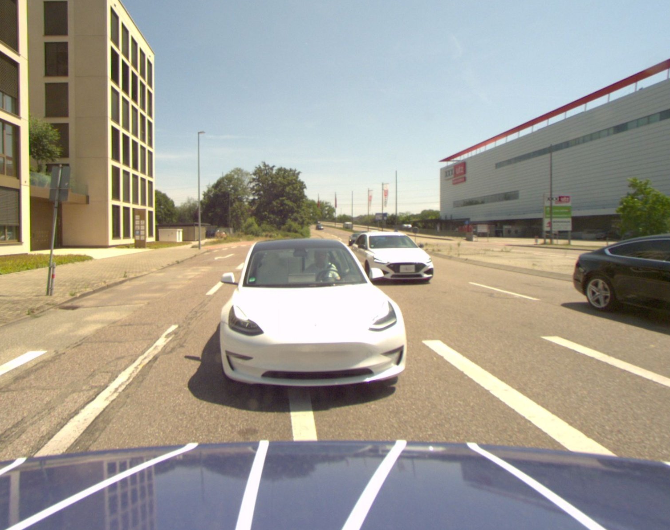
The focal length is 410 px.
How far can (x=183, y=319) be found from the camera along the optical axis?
25.4 feet

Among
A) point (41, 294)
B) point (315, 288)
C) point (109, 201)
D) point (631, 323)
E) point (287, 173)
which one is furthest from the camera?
point (287, 173)

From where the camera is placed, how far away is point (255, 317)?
4.10m

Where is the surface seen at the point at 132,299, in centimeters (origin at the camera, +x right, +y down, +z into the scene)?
(-558, 96, 1031)

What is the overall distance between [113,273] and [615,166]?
326 ft

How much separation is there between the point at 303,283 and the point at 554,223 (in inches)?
2033

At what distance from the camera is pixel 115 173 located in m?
33.2

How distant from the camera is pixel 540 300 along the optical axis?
10154 millimetres

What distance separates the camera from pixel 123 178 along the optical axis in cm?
3459

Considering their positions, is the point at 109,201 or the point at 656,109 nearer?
the point at 109,201

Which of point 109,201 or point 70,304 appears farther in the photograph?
point 109,201

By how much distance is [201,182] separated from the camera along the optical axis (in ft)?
109

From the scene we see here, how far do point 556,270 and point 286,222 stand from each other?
6232cm

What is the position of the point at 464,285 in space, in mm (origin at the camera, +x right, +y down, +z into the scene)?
(3576, 533, 12747)

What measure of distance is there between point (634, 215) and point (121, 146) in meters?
49.1

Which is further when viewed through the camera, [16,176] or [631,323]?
[16,176]

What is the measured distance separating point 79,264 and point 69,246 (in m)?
16.7

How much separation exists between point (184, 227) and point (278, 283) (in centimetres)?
5606

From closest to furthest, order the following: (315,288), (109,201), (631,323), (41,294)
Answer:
(315,288) → (631,323) → (41,294) → (109,201)

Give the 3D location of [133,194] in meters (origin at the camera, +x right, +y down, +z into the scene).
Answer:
(-20.54, -7.13, 37.59)

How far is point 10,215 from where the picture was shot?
18902 mm

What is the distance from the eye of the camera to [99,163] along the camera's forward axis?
103 feet

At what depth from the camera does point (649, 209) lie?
41869mm
